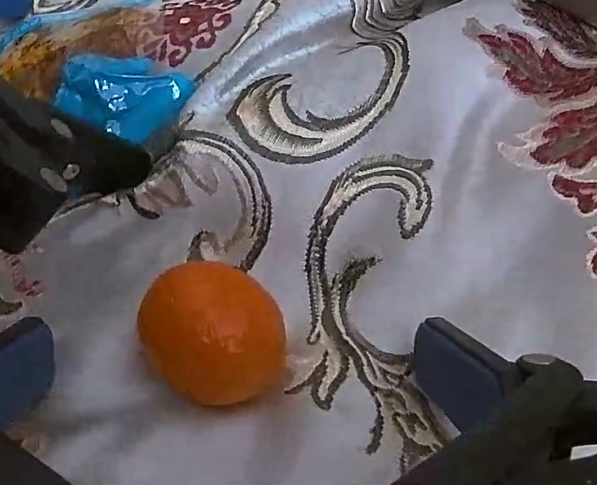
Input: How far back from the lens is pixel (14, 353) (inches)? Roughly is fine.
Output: Maybe 4 inches.
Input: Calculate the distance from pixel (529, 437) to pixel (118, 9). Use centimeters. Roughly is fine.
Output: approx 20 centimeters
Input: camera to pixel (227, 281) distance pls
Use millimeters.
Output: It's about 148 millimeters away.
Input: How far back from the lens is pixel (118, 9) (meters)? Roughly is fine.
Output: Approximately 0.21 meters.
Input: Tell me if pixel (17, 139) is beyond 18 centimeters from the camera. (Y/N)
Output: N.
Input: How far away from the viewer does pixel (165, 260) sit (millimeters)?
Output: I'd estimate 171 millimeters.
